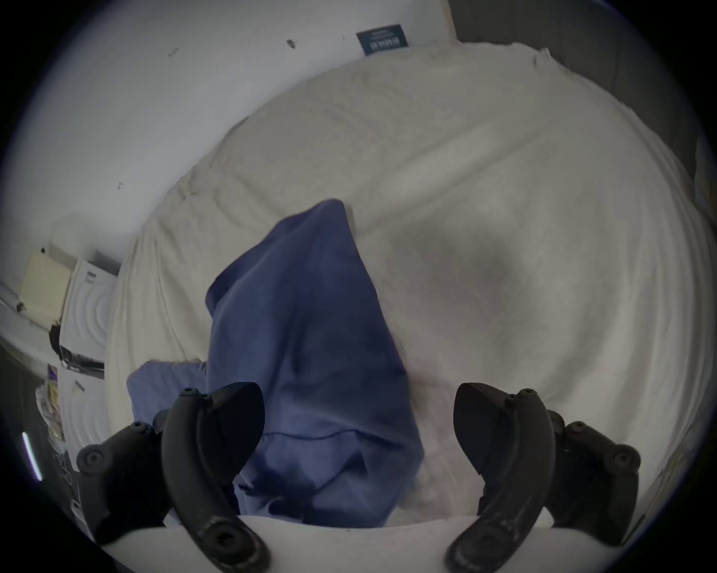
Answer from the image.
The depth of the surface at (475, 266) is 12.3cm.
From the viewpoint of this photo, the surface at (344, 181) is 18.6cm away.
The surface at (500, 329) and the surface at (475, 266) sit about 4.3cm from each other.
Looking through the camera, the surface at (500, 329) is about 10.7cm away.
In this photo, of the surface at (319, 359) and the surface at (299, 172), the one closer to the camera is the surface at (319, 359).
